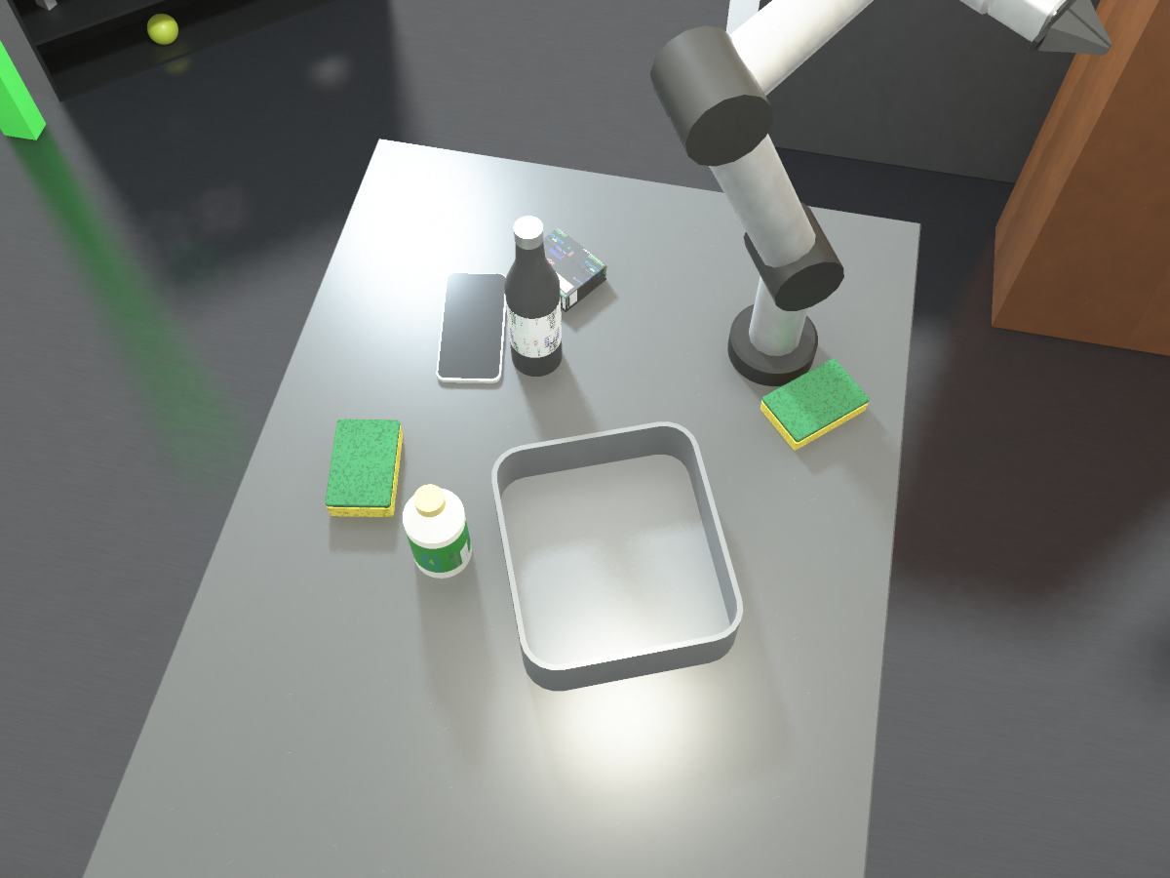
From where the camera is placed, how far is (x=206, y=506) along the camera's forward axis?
2.192 meters

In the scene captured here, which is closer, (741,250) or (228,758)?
(228,758)

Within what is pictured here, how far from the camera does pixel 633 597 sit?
4.025 feet

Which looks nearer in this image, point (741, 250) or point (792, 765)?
point (792, 765)

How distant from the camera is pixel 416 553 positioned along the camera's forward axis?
120.4cm

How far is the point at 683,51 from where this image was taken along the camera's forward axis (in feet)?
3.168

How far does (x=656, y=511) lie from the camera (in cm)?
127.7

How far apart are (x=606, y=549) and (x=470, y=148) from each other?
1.612m

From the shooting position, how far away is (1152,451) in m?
2.247

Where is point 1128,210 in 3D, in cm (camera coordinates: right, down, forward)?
(94.9, -39.9, 204.3)

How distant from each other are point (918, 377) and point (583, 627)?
134.4 centimetres

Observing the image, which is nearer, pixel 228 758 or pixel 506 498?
pixel 228 758

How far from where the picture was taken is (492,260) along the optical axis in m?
1.453

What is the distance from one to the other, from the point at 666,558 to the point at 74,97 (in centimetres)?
215.7

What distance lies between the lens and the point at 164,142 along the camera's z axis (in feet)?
8.696

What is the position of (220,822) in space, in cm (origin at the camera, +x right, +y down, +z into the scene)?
(-34.8, 36.6, 111.6)

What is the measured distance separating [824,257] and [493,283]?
1.404 ft
